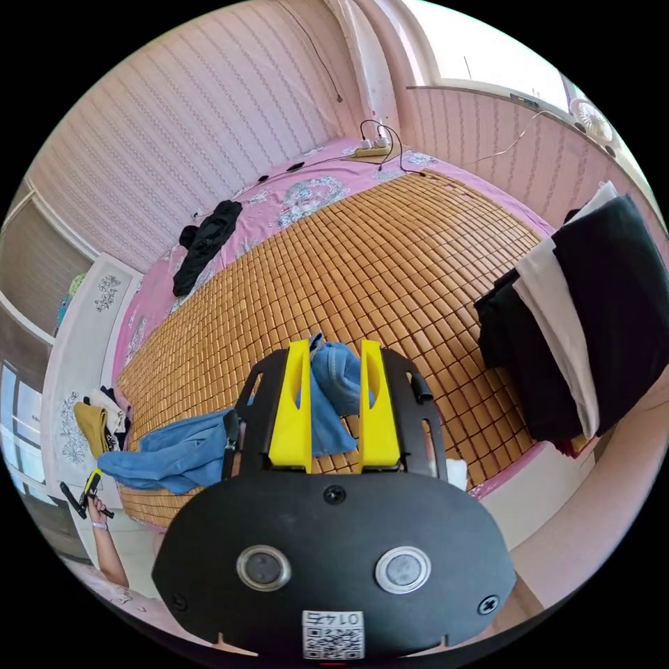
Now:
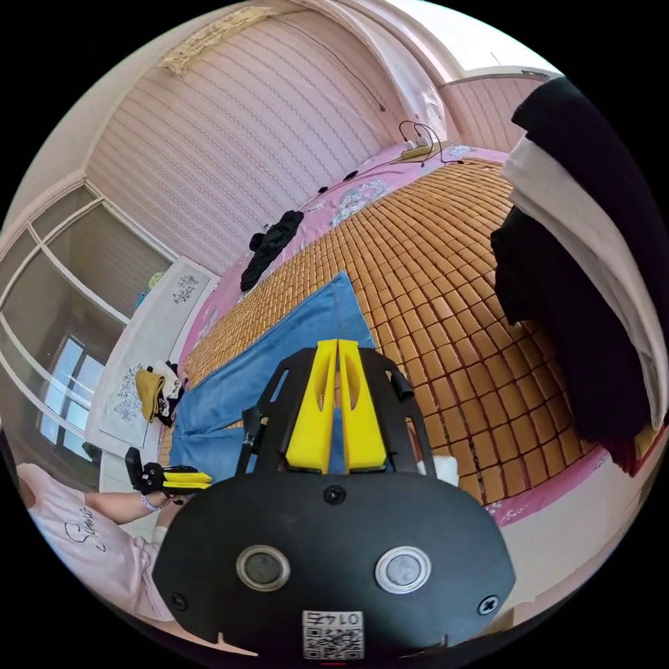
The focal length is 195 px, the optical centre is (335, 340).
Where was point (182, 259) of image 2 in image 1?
[102, 256]
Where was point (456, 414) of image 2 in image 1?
[443, 430]
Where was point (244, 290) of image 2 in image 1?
[178, 295]
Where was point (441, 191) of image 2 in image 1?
[405, 206]
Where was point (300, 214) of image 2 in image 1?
[238, 205]
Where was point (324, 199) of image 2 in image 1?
[265, 190]
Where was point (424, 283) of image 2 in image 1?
[402, 315]
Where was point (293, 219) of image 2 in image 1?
[230, 211]
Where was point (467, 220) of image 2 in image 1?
[435, 247]
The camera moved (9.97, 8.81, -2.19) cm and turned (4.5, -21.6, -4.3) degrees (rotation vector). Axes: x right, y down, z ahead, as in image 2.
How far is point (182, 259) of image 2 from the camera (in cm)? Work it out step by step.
Same point in image 1: (102, 256)
Lens distortion: too large to triangulate
Depth ≈ 153.2 cm
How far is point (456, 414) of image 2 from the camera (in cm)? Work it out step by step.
Same point in image 1: (443, 430)
Lens distortion: too large to triangulate
Depth ≈ 19.0 cm
